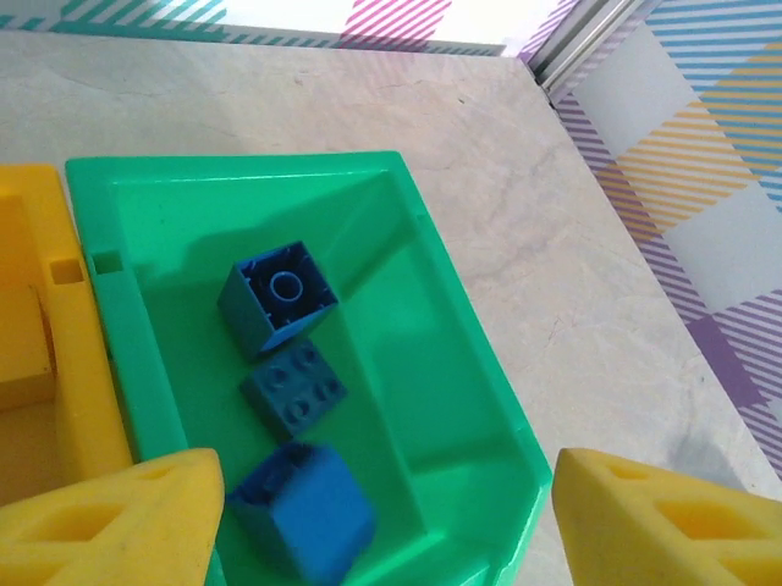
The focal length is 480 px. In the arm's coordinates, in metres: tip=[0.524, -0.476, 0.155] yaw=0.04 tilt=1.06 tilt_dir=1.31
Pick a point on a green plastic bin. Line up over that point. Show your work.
Green plastic bin: at (244, 171)
Going straight down, the gripper lands at: (273, 515)
Error right in the picture ≈ -0.032 m
Error up in the picture ≈ 0.101 m
Picture right, in the arm's axes = (cos(yaw), sin(yaw)) = (cos(0.04), sin(0.04)) = (0.999, 0.040)
Picture up, in the arm's axes = (-sin(yaw), cos(yaw)) = (-0.040, 0.999)
Move = error right × picture right + error up × picture up = -0.032 × (0.999, 0.040) + 0.101 × (-0.040, 0.999) = (-0.036, 0.100) m
Target = tip + move = (0.524, -0.476) + (-0.036, 0.100) = (0.488, -0.376) m
Length of the move = √((-0.036)² + 0.100²) = 0.106 m
Lined up before moving (within 0.02 m)? 0.106 ≥ 0.02, so no
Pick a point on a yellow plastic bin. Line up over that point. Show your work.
Yellow plastic bin: at (27, 227)
Going straight down, the gripper lands at: (273, 515)
Error right in the picture ≈ -0.084 m
Error up in the picture ≈ 0.063 m
Picture right, in the arm's axes = (cos(yaw), sin(yaw)) = (cos(0.04), sin(0.04)) = (0.999, 0.040)
Picture up, in the arm's axes = (-sin(yaw), cos(yaw)) = (-0.040, 0.999)
Move = error right × picture right + error up × picture up = -0.084 × (0.999, 0.040) + 0.063 × (-0.040, 0.999) = (-0.086, 0.060) m
Target = tip + move = (0.524, -0.476) + (-0.086, 0.060) = (0.438, -0.416) m
Length of the move = √((-0.086)² + 0.060²) = 0.105 m
Lined up before moving (within 0.02 m)? 0.105 ≥ 0.02, so no
